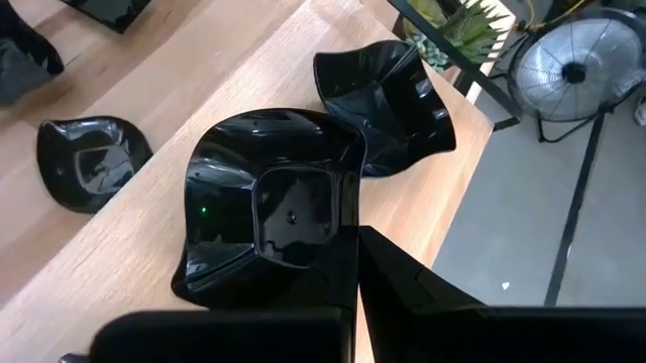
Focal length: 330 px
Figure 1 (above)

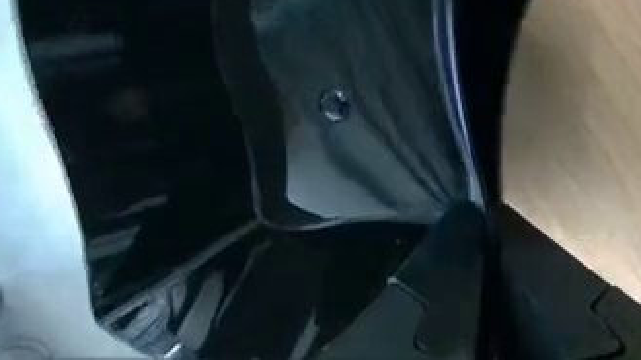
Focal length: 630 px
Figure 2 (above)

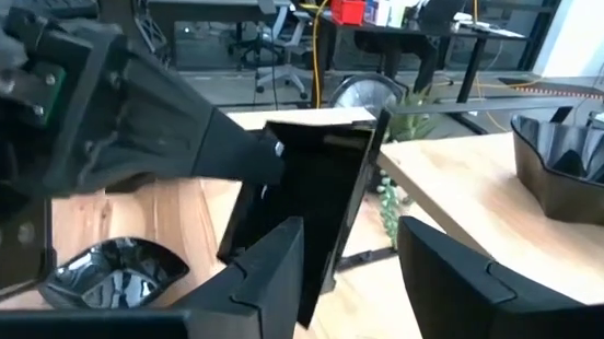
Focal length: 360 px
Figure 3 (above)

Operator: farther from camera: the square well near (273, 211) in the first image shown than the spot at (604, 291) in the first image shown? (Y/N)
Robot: N
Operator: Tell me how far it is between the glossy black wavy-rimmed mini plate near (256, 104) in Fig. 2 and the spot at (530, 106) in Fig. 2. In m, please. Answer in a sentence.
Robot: Going straight from the glossy black wavy-rimmed mini plate near (256, 104) in Fig. 2 to the spot at (530, 106) in Fig. 2 covers 0.057 meters.
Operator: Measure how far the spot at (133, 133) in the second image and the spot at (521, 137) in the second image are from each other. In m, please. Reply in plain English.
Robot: Straight-line distance, the spot at (133, 133) in the second image to the spot at (521, 137) in the second image: 0.077 meters.
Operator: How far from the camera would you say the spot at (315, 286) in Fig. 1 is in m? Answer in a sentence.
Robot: Relative to the camera, the spot at (315, 286) in Fig. 1 sits at a depth of 0.065 meters.
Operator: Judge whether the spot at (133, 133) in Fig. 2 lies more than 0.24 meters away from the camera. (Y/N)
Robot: N
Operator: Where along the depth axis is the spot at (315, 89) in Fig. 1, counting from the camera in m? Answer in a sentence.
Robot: Relative to the camera, the spot at (315, 89) in Fig. 1 sits at a depth of 0.237 meters.
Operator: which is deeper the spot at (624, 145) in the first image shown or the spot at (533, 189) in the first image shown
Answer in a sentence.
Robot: Given the spot at (624, 145) in the first image shown and the spot at (533, 189) in the first image shown, the farther one from the lens is the spot at (624, 145) in the first image shown.
